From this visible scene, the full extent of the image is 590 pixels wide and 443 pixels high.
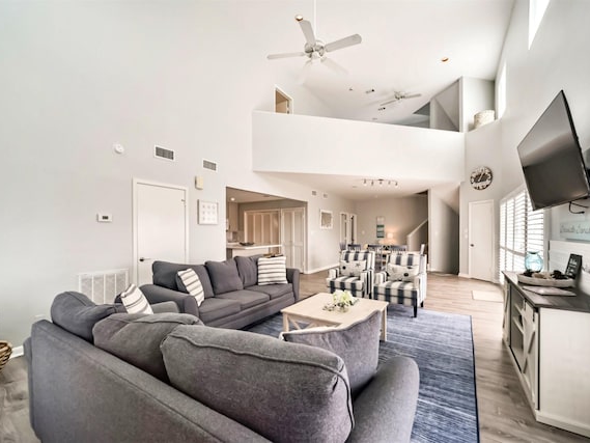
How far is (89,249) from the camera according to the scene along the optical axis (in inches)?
134

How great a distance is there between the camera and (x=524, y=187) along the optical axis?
4248 mm

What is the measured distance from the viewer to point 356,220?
38.5 feet

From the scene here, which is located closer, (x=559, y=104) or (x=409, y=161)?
(x=559, y=104)

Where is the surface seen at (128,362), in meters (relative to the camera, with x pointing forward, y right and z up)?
(1.12, -0.66, -0.56)

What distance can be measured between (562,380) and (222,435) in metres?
2.24

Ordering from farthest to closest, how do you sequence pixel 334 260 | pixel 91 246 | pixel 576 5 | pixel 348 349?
pixel 334 260 > pixel 91 246 > pixel 576 5 > pixel 348 349

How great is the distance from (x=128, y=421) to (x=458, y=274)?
26.7 feet

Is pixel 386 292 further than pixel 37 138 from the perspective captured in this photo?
Yes

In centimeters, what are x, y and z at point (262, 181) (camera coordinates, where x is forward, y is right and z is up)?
(624, -72, 91)

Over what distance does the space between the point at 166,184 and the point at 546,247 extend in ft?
17.0

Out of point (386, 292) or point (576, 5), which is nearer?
point (576, 5)

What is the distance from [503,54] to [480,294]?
5290 millimetres

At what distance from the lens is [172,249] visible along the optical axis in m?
4.42

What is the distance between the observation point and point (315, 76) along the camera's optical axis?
285 inches

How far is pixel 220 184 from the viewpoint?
17.2ft

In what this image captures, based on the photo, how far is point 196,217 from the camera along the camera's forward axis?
15.9 feet

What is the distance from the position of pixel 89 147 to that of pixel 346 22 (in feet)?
16.0

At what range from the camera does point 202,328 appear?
1.03 m

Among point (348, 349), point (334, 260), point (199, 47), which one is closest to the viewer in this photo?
point (348, 349)

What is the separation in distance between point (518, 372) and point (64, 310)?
3.38 meters

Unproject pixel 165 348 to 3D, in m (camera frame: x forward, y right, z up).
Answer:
(0.98, -0.46, -0.45)

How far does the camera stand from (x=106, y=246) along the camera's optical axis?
3.56m
